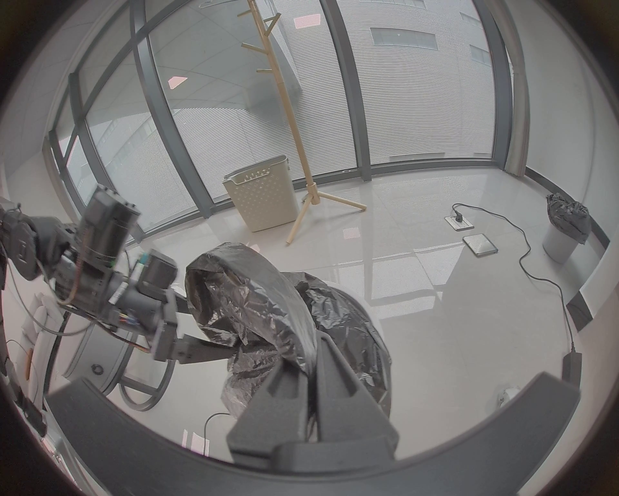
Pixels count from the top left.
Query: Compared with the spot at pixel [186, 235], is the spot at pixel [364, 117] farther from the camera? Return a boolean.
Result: False
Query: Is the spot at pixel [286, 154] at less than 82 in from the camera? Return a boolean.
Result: True
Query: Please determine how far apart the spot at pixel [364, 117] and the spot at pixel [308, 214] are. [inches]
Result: Around 30.1 in.
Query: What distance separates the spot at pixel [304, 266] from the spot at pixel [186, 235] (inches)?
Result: Around 49.1 in.
